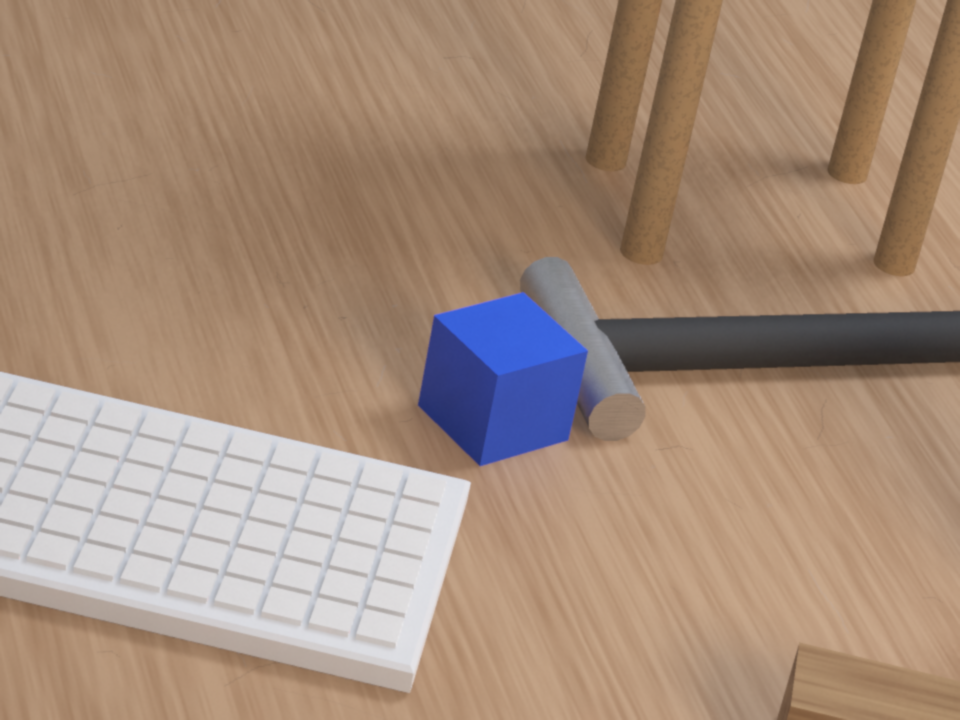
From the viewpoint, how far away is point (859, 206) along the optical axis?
1.46 meters

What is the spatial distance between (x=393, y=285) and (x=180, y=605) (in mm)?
283

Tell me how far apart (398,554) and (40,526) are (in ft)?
0.47

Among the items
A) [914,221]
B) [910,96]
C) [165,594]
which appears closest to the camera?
[165,594]

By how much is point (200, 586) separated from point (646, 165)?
1.210ft

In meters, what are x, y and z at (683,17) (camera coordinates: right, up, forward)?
(0.095, 0.160, 1.306)

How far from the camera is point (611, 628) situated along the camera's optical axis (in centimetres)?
114.2

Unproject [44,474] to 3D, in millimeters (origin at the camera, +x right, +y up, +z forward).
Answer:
(-177, -47, 1138)

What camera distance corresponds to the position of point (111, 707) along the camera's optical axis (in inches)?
41.54

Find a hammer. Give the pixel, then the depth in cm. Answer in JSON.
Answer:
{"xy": [721, 343], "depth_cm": 129.5}

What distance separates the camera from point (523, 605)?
1.15m

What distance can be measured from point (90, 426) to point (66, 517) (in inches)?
2.65

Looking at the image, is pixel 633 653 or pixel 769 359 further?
pixel 769 359

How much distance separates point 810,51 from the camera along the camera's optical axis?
160.2cm

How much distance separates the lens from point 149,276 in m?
1.30

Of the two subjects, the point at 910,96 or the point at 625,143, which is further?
the point at 910,96

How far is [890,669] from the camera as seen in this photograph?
1086 mm

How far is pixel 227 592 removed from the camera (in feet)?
3.59
